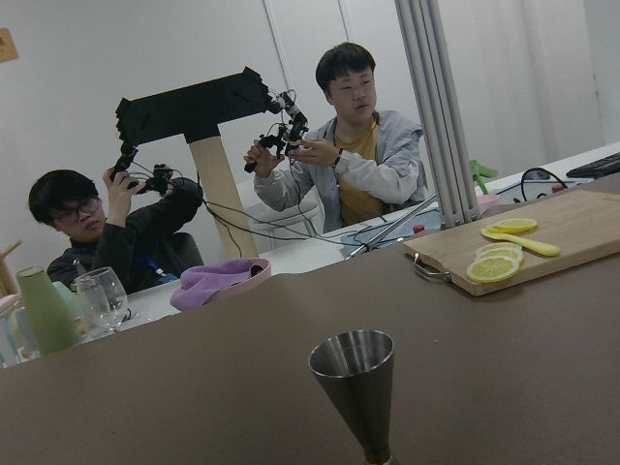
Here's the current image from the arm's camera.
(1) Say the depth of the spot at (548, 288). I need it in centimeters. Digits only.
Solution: 50.0
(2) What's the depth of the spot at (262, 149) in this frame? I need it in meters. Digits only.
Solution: 1.431
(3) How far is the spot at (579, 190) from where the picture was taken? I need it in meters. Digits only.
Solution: 0.775
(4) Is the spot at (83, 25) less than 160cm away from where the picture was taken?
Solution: No.
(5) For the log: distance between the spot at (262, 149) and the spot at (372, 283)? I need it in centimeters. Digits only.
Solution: 88.3
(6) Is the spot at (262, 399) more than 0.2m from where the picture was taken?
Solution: Yes.
